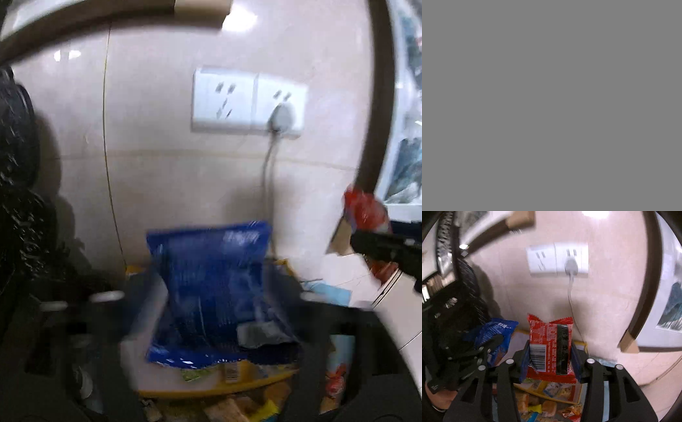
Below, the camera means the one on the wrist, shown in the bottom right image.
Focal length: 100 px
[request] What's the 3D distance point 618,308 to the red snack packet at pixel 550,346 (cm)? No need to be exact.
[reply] 26 centimetres
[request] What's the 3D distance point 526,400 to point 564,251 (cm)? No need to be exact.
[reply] 46 centimetres
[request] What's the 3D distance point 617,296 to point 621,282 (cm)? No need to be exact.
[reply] 5 centimetres
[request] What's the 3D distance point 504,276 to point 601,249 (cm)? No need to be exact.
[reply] 34 centimetres
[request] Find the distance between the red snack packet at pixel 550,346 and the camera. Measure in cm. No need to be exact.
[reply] 10 centimetres
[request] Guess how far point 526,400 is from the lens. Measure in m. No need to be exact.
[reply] 0.24 metres
